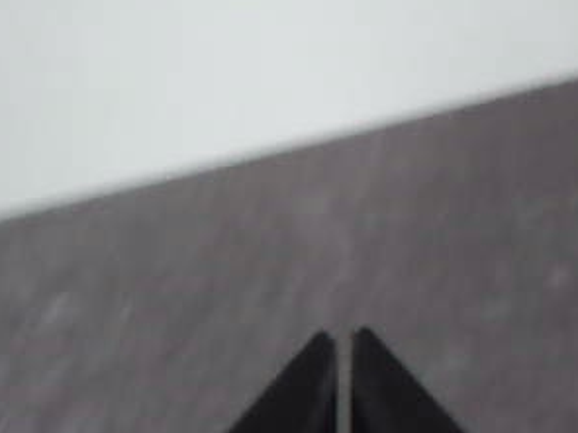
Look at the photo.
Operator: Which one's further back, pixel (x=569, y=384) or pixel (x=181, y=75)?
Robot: pixel (x=181, y=75)
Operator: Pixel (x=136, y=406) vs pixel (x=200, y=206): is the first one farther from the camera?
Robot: no
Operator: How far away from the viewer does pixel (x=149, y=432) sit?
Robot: 56.7 cm
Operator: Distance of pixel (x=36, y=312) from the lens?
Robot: 75.4 cm
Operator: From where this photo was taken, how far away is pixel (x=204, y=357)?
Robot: 60.9 cm
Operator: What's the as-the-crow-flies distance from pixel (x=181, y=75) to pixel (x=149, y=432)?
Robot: 34.6 cm
